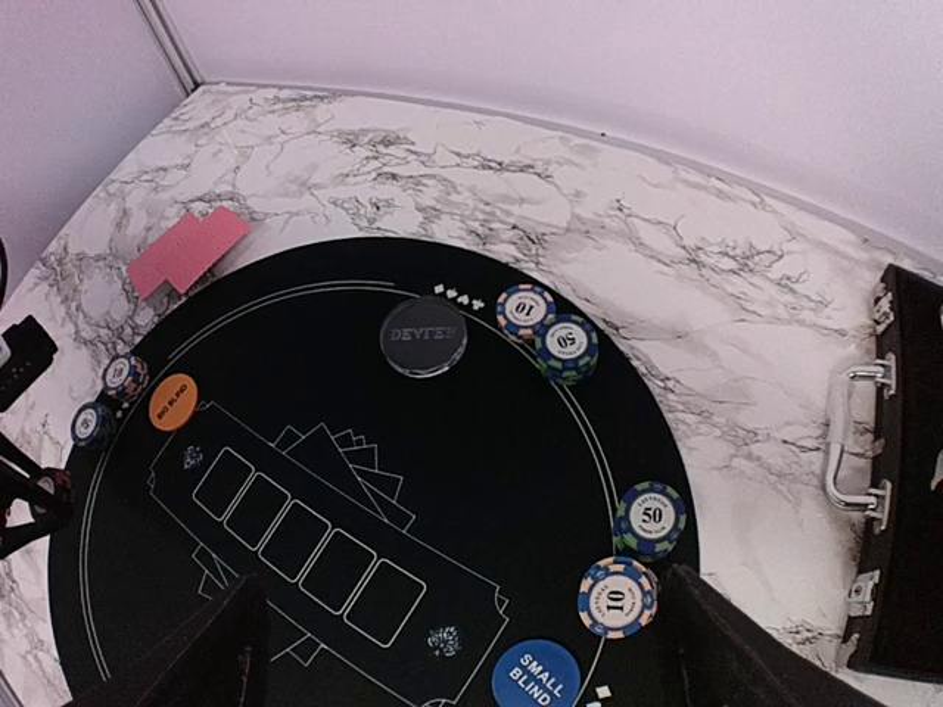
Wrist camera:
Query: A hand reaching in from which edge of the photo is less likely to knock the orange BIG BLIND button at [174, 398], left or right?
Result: right
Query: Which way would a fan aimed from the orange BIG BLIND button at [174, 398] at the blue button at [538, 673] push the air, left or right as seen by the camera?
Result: right
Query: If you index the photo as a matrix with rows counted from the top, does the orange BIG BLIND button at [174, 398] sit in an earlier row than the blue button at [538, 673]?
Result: yes
